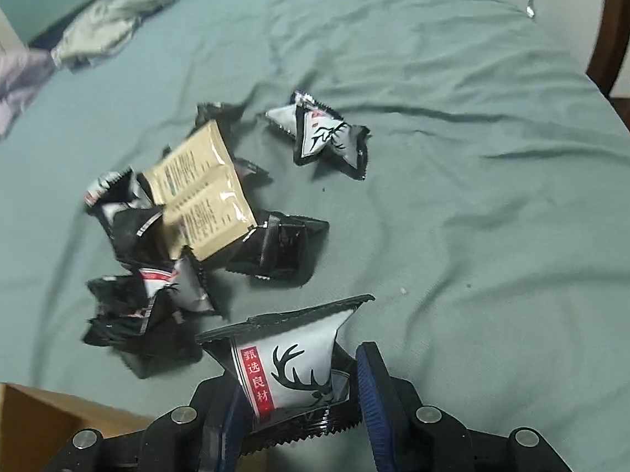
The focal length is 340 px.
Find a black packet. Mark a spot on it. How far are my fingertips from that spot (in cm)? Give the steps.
Where the fingertips would meet: at (307, 359), depth ≈ 12.9 cm
Black packet: at (278, 247), depth ≈ 22.1 cm
Ahead = object depth - fingertip depth = 22.1 - 12.9 = 9.2 cm
Right of the fingertips ≈ -1.8 cm
Down from the fingertips ≈ -4.8 cm
Total distance = √(ahead² + right² + down²) = √(9.2² + (-1.8)² + (-4.8)²) = 10.5 cm
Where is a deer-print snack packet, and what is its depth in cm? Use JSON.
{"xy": [321, 132], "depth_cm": 24.9}
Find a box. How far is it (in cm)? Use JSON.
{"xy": [35, 421], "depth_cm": 16.8}
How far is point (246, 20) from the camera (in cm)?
44.7
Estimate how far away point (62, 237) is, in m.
0.29
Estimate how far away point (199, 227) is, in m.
0.24
